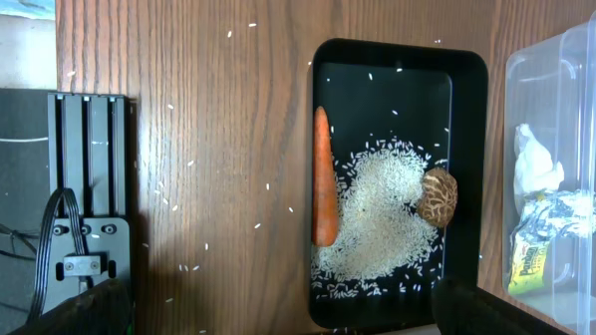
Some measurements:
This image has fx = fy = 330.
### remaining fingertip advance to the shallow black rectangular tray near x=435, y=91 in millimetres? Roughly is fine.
approximately 288 millimeters

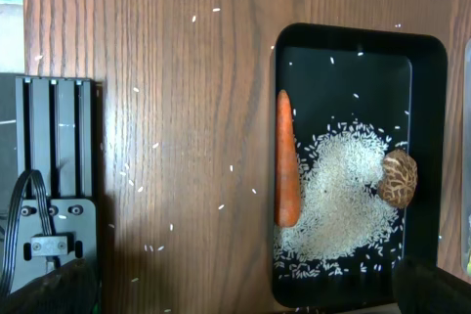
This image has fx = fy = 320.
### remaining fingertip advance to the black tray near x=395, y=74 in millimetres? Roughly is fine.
approximately 290 millimeters

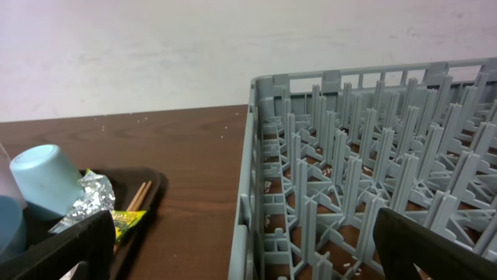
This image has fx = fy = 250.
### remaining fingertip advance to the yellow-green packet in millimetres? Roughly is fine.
approximately 158 millimeters

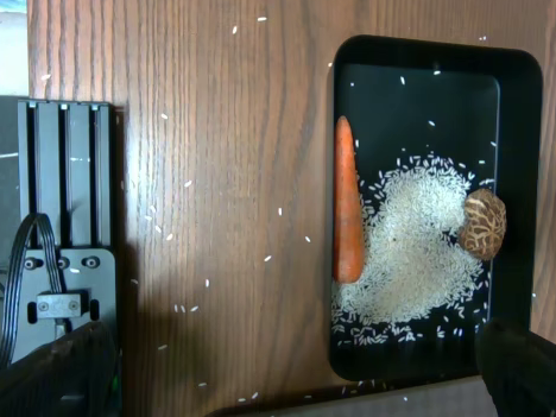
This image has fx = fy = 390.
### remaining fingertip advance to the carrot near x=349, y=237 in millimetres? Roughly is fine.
approximately 196 millimeters

